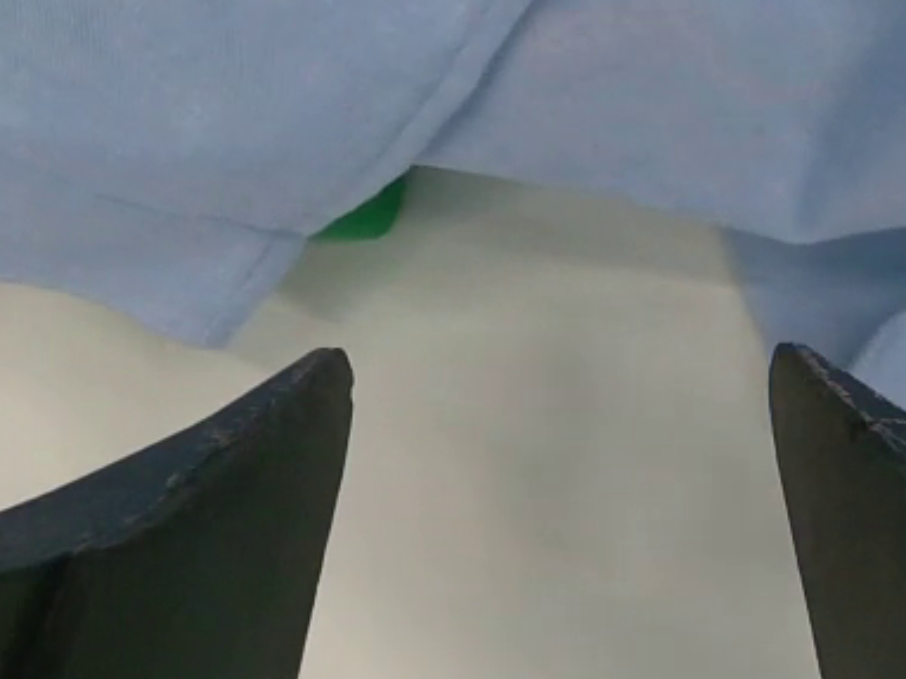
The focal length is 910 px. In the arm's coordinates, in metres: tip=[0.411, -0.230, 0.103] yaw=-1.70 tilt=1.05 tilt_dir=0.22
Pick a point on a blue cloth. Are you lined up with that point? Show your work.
Blue cloth: pixel (105, 67)
Going straight down, the gripper lands at: (735, 346)
Offset right in the picture ≈ -0.082 m
Offset up in the picture ≈ 0.055 m
Picture right, in the arm's axes = (cos(yaw), sin(yaw)) = (cos(-1.70), sin(-1.70)) = (-0.129, -0.992)
Picture up, in the arm's axes = (-sin(yaw), cos(yaw)) = (0.992, -0.129)
Move = offset right × picture right + offset up × picture up = -0.082 × (-0.129, -0.992) + 0.055 × (0.992, -0.129) = (0.065, 0.074) m
Goal = tip + move = (0.411, -0.230) + (0.065, 0.074) = (0.476, -0.156) m
Distance to move = √(0.065² + 0.074²) = 0.098 m
Lined up (within 0.02 m)? 0.098 ≥ 0.02, so no
